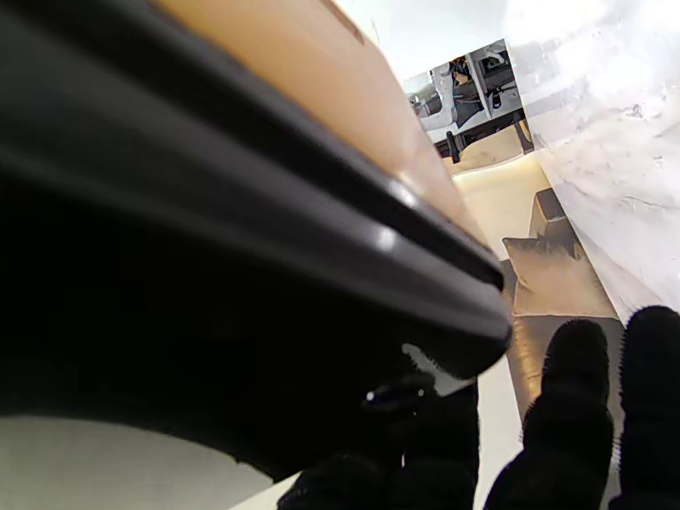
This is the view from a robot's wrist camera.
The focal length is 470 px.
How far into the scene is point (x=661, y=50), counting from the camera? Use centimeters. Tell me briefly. Seen from the camera, point (x=661, y=50) lies at a depth of 22.1 centimeters.
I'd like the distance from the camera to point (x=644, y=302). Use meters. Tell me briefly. The camera is separated from point (x=644, y=302) by 0.428 meters.
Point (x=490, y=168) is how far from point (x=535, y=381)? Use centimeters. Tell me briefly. In the real scene, point (x=535, y=381) and point (x=490, y=168) are separated by 55.5 centimeters, point to point.
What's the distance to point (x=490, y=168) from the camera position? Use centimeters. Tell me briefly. The camera is separated from point (x=490, y=168) by 101.7 centimeters.
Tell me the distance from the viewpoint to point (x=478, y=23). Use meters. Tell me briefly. Point (x=478, y=23) is at a depth of 1.081 meters.
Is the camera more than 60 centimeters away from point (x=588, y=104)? No.
